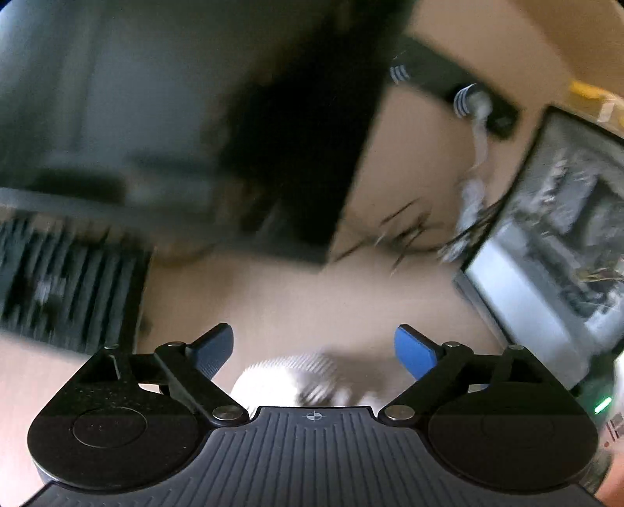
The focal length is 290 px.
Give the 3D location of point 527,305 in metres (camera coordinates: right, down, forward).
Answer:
(0.340, 0.074, 0.369)

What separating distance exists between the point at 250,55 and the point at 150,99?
0.273 feet

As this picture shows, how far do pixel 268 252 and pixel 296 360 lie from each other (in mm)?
111

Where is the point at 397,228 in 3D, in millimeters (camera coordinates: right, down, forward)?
(150, -52, 500)

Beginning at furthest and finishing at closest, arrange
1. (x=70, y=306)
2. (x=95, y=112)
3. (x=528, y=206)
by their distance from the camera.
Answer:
1. (x=528, y=206)
2. (x=70, y=306)
3. (x=95, y=112)

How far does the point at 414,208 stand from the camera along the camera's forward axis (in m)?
0.485

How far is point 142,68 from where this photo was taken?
0.529ft

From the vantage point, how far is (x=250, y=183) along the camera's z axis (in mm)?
227

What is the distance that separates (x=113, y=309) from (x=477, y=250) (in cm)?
56.2

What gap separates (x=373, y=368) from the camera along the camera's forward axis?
30.2 centimetres

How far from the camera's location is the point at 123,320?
213 millimetres

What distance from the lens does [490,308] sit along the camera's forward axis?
17.41 inches

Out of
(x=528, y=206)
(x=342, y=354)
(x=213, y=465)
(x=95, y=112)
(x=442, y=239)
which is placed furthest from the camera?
(x=442, y=239)

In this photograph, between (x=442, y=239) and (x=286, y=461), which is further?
(x=442, y=239)

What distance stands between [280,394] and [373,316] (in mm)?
181

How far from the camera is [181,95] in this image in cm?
18.1

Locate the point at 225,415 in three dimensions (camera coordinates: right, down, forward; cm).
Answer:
(-2.0, 3.7, 6.0)

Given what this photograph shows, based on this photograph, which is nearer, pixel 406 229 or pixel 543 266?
pixel 543 266

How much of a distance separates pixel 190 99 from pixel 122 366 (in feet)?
0.629

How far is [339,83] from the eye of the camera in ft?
0.650

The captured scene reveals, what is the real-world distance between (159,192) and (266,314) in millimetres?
176

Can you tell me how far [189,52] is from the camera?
16.5 cm

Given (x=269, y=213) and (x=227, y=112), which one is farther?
(x=269, y=213)
